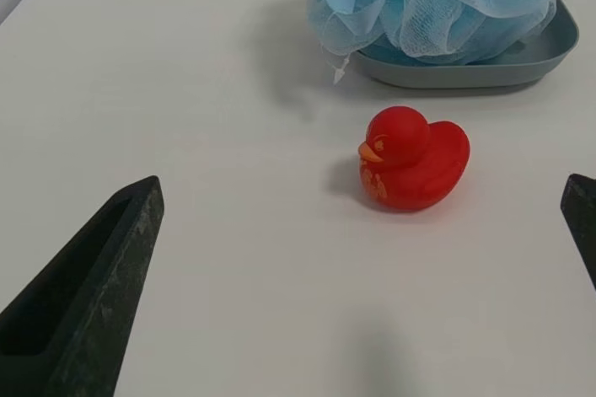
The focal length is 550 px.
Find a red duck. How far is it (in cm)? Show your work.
Location: (416, 152)
Endpoints: (362, 144), (459, 178)
Apparent span = √((459 − 362)² + (178 − 144)²) = 103 px
Real span ≈ 4.4 cm
Depth = focal length × real span ÷ apparent span = 550 × 4.4 ÷ 103 = 23.5 cm
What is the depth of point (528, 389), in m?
0.181
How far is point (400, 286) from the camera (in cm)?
21.4
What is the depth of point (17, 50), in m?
0.370
